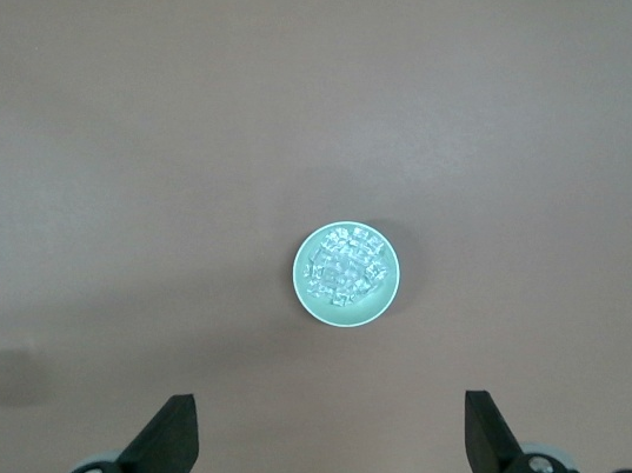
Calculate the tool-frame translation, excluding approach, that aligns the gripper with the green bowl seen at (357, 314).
9mm to the right and 94mm down.

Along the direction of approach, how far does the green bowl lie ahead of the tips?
Around 422mm.

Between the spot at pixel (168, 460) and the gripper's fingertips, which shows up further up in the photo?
The gripper's fingertips.

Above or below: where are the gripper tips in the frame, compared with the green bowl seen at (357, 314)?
Below.

